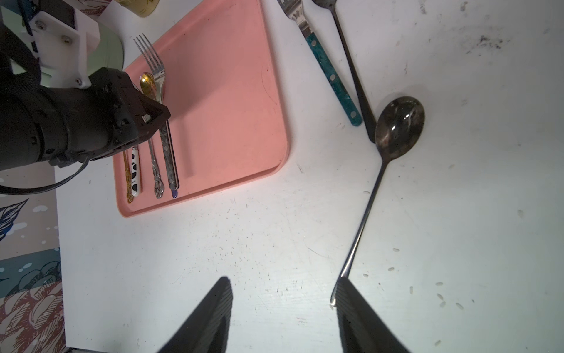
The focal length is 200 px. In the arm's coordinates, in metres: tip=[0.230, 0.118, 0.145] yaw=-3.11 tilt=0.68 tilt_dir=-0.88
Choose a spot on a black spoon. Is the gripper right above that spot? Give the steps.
Black spoon: pixel (400, 125)
Spot straight below the gripper: (338, 230)
Offset right in the image ≈ 0.059 m
Offset up in the image ≈ 0.097 m
Image right, in the arm's axes = (cos(yaw), sin(yaw)) = (cos(-3.11), sin(-3.11)) = (-1.000, -0.032)
Image up, in the arm's axes = (-sin(yaw), cos(yaw)) = (0.032, -1.000)
Move = offset right · image right + offset up · image up = 0.059 · (-1.000, -0.032) + 0.097 · (0.032, -1.000) = (-0.056, -0.099) m
Target = tip + move = (0.230, 0.118) + (-0.056, -0.099) = (0.174, 0.019) m
Length of the move = √((-0.056)² + (-0.099)²) = 0.114 m
Lined up (within 0.02 m)? 0.114 ≥ 0.02, so no
